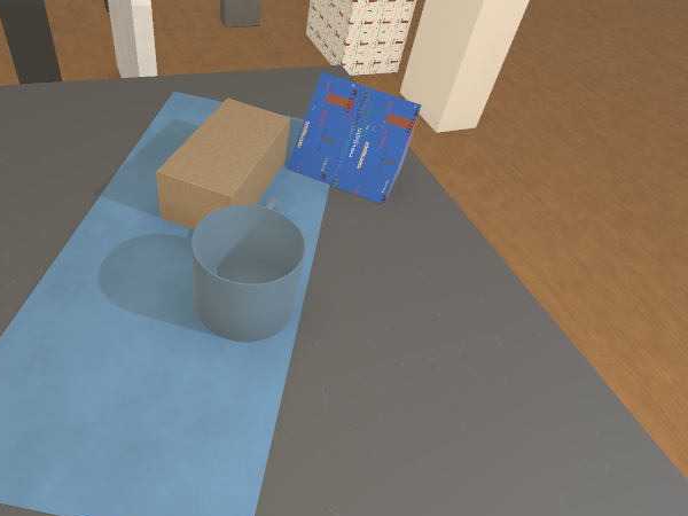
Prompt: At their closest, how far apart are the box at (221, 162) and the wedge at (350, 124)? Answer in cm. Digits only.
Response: 0.7

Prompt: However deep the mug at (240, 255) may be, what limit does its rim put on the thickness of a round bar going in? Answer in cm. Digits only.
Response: 9.3

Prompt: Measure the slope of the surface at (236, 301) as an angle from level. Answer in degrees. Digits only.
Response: 90

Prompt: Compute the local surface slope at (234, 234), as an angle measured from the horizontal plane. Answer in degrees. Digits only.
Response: 90

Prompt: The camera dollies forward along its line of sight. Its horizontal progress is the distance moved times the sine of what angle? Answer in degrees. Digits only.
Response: 45

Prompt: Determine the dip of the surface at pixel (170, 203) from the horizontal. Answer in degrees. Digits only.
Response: 90

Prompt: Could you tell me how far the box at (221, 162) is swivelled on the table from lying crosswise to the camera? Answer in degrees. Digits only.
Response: 73

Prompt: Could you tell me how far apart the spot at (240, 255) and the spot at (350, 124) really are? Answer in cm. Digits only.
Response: 22.6

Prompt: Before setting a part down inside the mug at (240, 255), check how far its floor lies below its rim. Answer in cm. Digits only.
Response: 7.2

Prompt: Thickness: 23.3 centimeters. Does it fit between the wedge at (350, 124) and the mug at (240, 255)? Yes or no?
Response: no

